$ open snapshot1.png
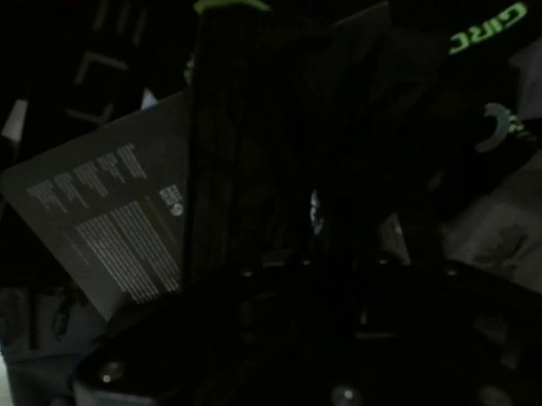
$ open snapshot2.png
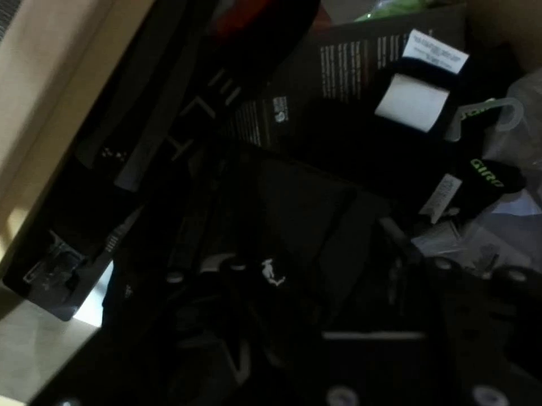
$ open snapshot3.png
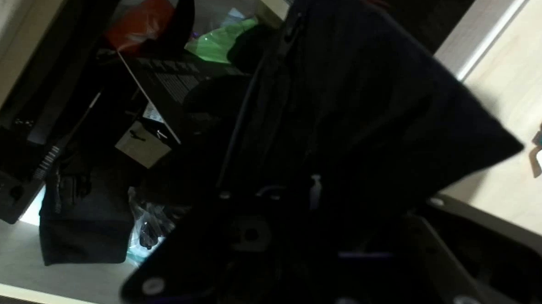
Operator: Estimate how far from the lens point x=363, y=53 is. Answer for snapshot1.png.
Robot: Roughly 0.136 metres.
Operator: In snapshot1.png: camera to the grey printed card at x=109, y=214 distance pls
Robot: The grey printed card at x=109, y=214 sits about 0.160 metres away.
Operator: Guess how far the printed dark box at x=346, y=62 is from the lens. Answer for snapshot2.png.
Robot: 0.224 metres, roughly.
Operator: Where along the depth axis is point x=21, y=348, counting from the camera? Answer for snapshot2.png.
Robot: Around 0.224 metres.
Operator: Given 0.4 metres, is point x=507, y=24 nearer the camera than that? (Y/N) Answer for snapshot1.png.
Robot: Y
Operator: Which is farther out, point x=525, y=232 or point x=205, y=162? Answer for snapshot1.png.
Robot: Point x=525, y=232, it's more distant.
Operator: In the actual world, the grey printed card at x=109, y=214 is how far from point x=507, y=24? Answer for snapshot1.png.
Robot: The distance is about 0.159 metres.
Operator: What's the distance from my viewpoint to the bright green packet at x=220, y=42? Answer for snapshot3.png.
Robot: 0.311 metres.
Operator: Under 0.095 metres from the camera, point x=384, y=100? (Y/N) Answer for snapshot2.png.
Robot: N
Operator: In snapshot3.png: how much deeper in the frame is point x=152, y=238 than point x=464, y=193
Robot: It's 0.145 metres deeper.
